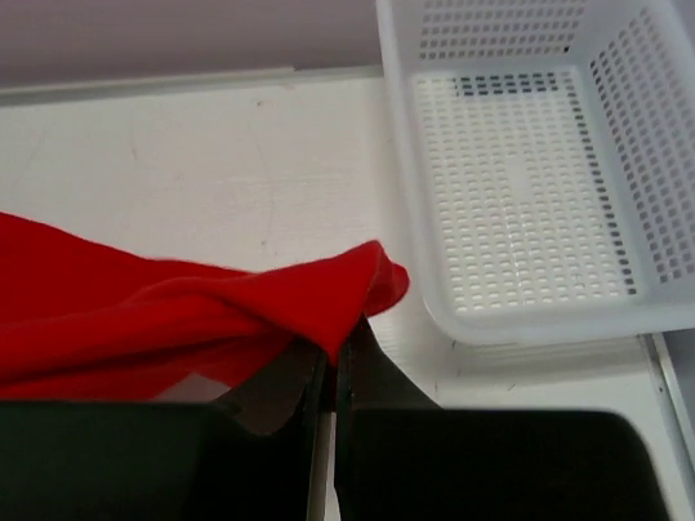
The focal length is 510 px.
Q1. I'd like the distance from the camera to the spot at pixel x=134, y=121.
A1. 51.5 centimeters.

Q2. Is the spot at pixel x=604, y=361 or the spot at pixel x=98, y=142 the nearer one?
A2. The spot at pixel x=604, y=361.

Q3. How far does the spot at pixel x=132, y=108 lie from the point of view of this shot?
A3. 52.1 centimeters.

